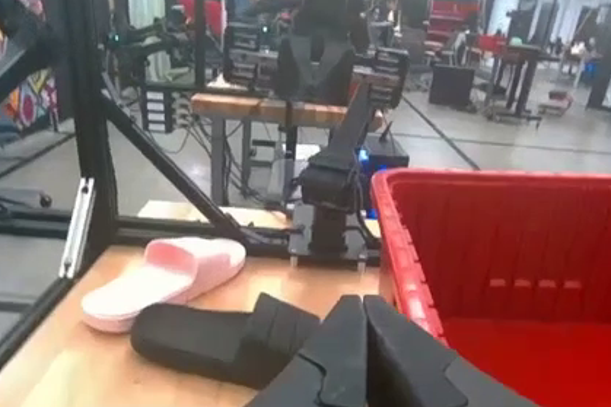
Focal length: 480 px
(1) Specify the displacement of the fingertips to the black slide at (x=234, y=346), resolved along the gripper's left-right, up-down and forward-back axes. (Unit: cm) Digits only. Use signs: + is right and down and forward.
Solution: (-9.9, 22.4, 34.8)
